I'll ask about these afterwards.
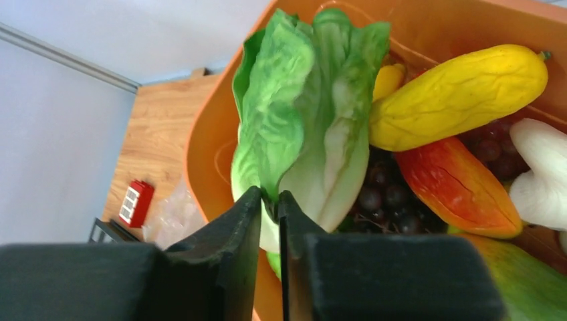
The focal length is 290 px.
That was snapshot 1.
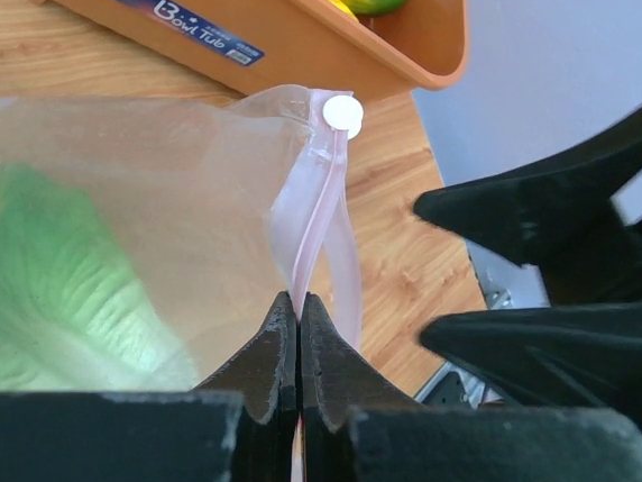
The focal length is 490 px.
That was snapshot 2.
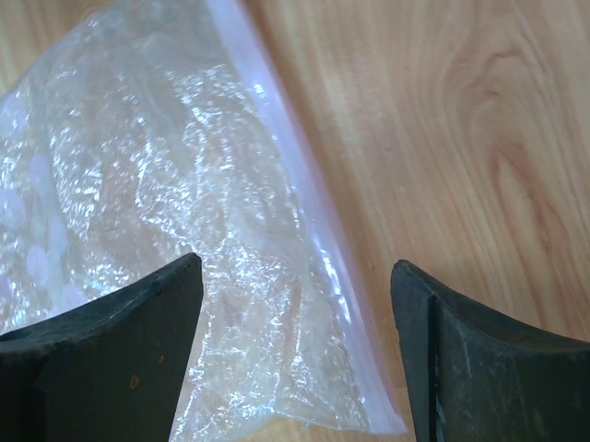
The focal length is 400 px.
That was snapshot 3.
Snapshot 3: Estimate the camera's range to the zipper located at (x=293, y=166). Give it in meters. approx. 0.178 meters
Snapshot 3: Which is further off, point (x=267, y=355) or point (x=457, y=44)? point (x=267, y=355)
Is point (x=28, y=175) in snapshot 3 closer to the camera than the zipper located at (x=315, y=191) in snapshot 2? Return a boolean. false
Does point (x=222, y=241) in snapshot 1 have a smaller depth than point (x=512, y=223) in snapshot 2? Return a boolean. true
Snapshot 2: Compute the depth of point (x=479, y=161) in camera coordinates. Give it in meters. approx. 0.728 meters
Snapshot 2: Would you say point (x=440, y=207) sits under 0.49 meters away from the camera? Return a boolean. true
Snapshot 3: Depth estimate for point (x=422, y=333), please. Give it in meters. approx. 0.104 meters
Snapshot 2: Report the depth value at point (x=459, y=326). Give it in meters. approx. 0.168 meters
